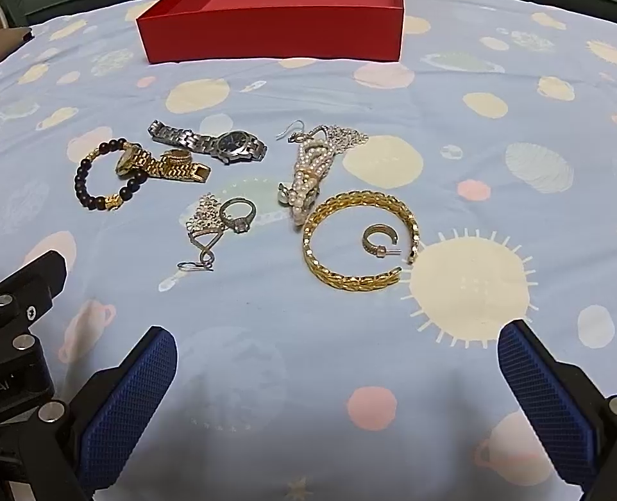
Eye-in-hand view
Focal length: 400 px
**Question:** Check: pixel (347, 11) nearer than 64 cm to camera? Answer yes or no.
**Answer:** Yes.

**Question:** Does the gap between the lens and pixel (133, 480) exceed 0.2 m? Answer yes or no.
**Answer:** No.

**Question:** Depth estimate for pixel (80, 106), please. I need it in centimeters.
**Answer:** About 30.1 cm from the camera.

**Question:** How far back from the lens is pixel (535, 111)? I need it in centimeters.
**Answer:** Looks like 25.1 cm.

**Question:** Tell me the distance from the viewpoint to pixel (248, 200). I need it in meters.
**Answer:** I'd say 0.218 m.

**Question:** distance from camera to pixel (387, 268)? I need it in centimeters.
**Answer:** Its depth is about 18.6 cm.

